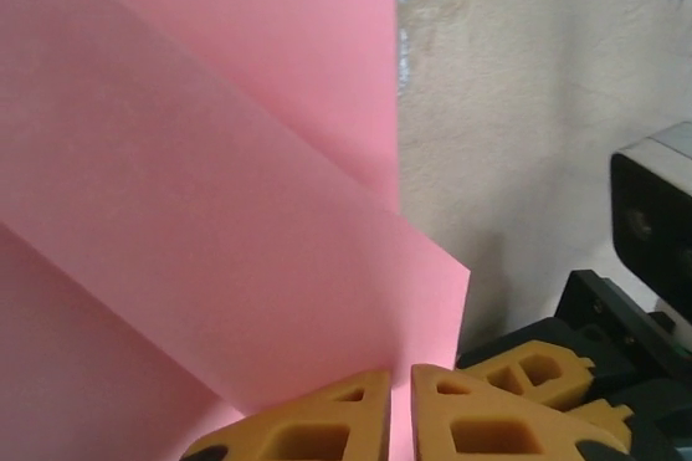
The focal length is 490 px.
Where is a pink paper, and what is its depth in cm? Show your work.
Location: (191, 213)
Edge pixels: (118, 314), (270, 115)
Size in the image = sqrt((270 - 118)^2 + (314 - 115)^2) = 250 px
Physical size: about 3.4 cm
Distance from the camera = focal length * physical size / size in the image = 490 * 3.4 / 250 = 6.7 cm
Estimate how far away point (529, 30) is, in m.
0.128
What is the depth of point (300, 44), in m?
0.078
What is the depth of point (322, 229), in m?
0.079
